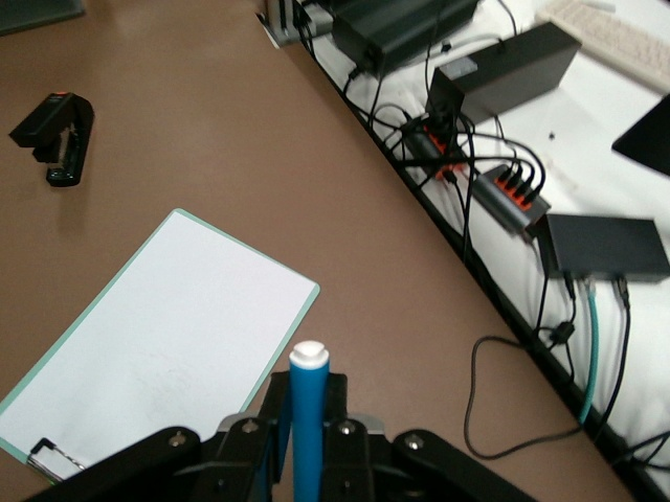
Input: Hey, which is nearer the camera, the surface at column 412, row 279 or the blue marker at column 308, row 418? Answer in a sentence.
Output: Weighing the surface at column 412, row 279 against the blue marker at column 308, row 418 for camera distance, the nearer is the blue marker at column 308, row 418.
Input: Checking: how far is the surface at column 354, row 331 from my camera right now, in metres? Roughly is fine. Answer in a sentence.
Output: The surface at column 354, row 331 lies at roughly 0.47 m from the camera.
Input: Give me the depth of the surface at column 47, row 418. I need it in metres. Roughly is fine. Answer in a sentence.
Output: In camera coordinates, the surface at column 47, row 418 has a depth of 0.41 m.
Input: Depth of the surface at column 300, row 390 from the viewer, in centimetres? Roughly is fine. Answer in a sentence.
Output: From the viewpoint of this photo, the surface at column 300, row 390 is 15 cm away.
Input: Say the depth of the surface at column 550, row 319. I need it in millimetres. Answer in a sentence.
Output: In camera coordinates, the surface at column 550, row 319 has a depth of 492 mm.
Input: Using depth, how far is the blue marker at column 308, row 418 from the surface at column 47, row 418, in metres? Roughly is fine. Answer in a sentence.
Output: The distance of the blue marker at column 308, row 418 from the surface at column 47, row 418 is about 0.40 m.
